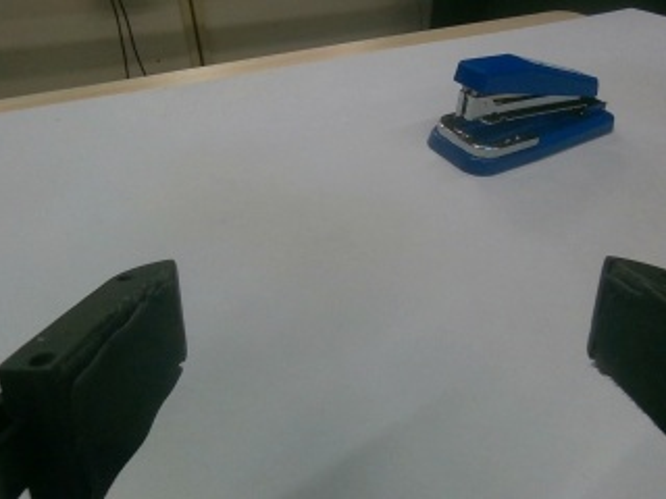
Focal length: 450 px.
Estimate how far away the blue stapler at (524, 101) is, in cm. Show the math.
True span ≈ 11.3 cm
Opposite edges: (434, 132), (594, 78)
Span in the image = √((594 − 434)² + (132 − 78)²) = 169 px
Distance = focal length × true span ÷ span in the image = 450 × 11.3 ÷ 169 = 30.1 cm
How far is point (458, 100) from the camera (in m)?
0.275
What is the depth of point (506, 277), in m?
0.212
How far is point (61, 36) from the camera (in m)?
1.154
